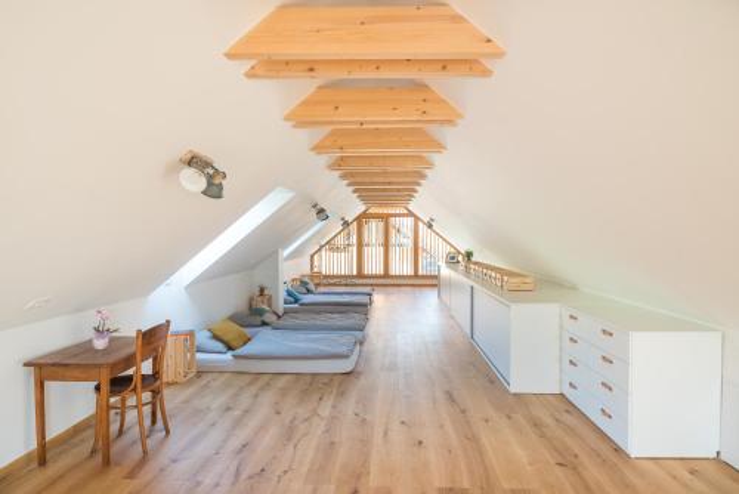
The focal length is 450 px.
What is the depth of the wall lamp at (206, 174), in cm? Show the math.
Edge pixels: (182, 155), (223, 197)
True size ≈ 30.8 cm
Apparent size = sqrt((223 - 182)^2 + (197 - 155)^2) = 59 px
Depth = focal length * true size / apparent size = 450 * 30.8 / 59 = 234.9 cm
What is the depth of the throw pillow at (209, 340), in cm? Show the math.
Edge pixels: (196, 350), (229, 350)
True size ≈ 35.3 cm
Apparent size = 229 - 196 = 33 px
Depth = focal length * true size / apparent size = 450 * 35.3 / 33 = 481.4 cm
